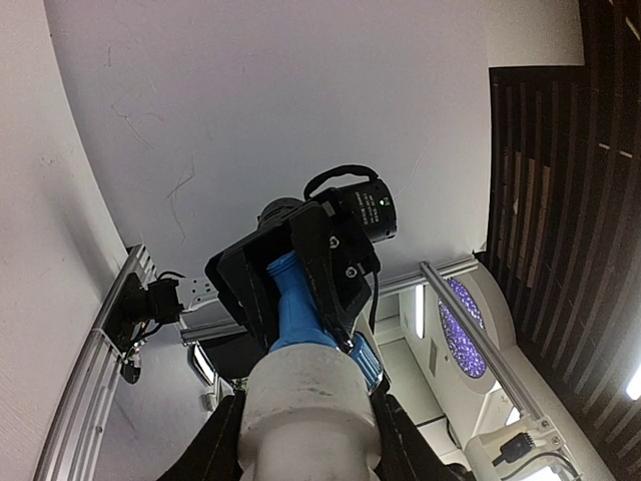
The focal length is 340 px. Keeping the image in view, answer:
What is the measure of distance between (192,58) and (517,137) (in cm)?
220.2

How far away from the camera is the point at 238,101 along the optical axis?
0.669m

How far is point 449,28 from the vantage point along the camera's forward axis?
2.117 feet

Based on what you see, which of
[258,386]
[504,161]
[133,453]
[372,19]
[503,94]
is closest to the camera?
[258,386]

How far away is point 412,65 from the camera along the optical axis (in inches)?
26.76

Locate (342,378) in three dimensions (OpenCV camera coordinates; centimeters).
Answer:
(0.8, 3.9, 8.8)

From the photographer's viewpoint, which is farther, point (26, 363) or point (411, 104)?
point (411, 104)

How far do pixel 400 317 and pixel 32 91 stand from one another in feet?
17.731

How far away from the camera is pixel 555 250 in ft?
6.130

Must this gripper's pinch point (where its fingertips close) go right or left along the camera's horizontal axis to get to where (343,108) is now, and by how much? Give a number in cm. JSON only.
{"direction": "right", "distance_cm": 6.7}

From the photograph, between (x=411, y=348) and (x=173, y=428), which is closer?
(x=173, y=428)

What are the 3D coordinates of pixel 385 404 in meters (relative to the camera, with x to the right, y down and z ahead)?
(0.020, 0.047, 0.085)

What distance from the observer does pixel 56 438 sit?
0.324m

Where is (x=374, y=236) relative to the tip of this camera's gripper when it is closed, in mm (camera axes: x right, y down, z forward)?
(52, -50, 193)

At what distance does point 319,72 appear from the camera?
2.177 ft

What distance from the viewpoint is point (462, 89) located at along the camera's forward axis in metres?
0.720

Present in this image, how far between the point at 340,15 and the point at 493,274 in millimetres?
2854

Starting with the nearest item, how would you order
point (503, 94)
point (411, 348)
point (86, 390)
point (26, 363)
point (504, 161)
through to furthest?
point (26, 363) < point (86, 390) < point (503, 94) < point (504, 161) < point (411, 348)

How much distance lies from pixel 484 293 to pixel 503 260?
32.9 cm

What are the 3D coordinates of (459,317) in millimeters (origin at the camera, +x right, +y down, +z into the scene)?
(350, 196, 744)

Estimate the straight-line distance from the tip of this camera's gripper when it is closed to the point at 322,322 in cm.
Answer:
4.8

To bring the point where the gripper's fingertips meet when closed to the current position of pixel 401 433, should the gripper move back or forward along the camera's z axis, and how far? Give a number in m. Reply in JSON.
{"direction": "back", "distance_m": 0.024}

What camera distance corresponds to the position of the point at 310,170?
76.5cm

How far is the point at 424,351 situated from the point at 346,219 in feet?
16.170

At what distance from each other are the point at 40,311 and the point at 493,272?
319.2 cm

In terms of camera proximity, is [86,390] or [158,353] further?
[158,353]

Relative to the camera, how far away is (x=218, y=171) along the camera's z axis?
732 mm
